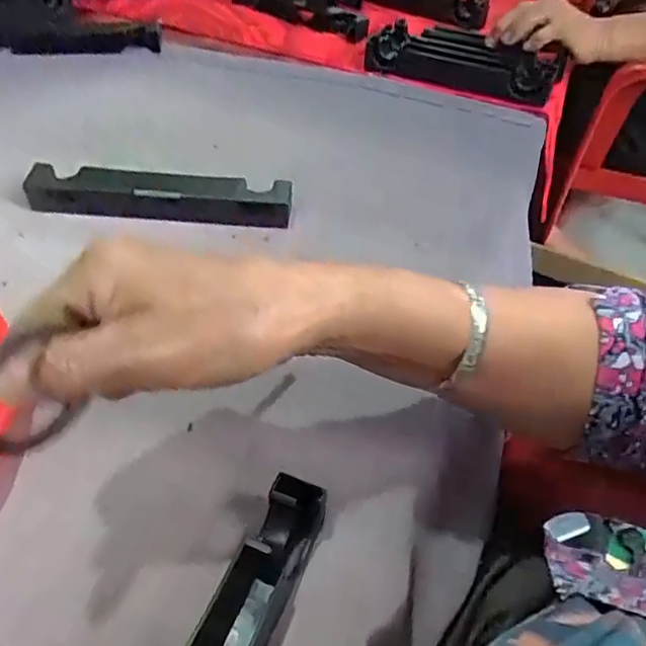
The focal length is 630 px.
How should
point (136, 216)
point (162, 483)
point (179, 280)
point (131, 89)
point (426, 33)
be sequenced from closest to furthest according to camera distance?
point (179, 280), point (162, 483), point (136, 216), point (131, 89), point (426, 33)

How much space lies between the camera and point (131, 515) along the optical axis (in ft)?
1.00

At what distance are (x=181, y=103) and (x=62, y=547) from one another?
42.3 centimetres

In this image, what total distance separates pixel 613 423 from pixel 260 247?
27.1 cm

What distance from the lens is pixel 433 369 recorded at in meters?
0.28

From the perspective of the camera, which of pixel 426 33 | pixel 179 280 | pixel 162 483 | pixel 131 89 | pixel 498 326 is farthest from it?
pixel 426 33

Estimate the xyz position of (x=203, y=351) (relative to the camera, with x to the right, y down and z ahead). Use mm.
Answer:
(-42, 10, 221)

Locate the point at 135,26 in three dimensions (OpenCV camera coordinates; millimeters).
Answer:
(-210, -332, 700)

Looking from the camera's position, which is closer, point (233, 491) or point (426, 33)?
point (233, 491)

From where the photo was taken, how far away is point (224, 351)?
22.3 cm

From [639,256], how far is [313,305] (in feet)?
4.55

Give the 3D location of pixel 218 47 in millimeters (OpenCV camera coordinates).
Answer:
(-118, -310, 703)

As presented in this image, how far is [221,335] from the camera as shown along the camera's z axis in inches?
8.72

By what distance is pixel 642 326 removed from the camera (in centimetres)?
29.8

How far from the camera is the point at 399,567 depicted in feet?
0.96

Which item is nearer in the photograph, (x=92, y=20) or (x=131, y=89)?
(x=131, y=89)

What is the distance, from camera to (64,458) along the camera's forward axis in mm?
308

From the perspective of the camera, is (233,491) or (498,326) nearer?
(498,326)

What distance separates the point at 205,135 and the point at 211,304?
0.38 metres

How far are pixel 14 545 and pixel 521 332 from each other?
0.826ft

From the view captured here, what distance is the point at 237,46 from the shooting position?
707mm

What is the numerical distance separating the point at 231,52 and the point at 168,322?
569mm

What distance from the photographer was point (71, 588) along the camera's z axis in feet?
0.94
